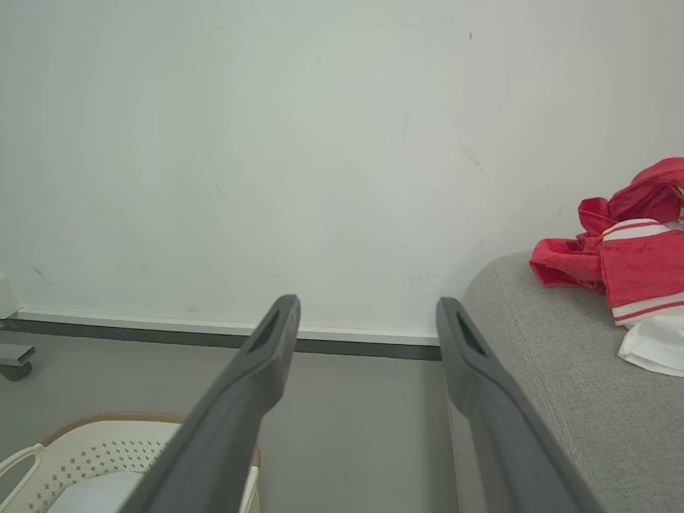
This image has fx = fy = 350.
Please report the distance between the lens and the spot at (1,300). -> 813 mm
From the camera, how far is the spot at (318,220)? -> 633 mm
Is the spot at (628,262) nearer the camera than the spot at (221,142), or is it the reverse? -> The spot at (628,262)
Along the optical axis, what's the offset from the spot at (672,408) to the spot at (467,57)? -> 275 mm
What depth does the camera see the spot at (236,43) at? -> 530 mm
